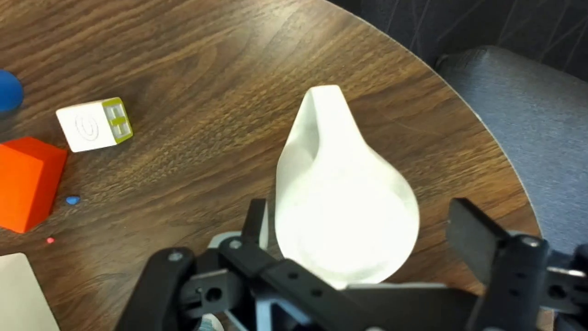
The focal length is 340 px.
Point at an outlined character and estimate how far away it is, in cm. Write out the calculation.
Position in the image: (87, 128)
Endpoints: (89, 102), (100, 148)
Size in the image = √((100 - 89)² + (148 - 102)²) = 47 px
True size ≈ 3.1 cm
Depth = focal length × true size / size in the image = 340 × 3.1 / 47 = 22.4 cm
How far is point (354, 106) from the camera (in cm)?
26.6
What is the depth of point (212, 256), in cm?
11.6
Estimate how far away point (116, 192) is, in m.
0.278
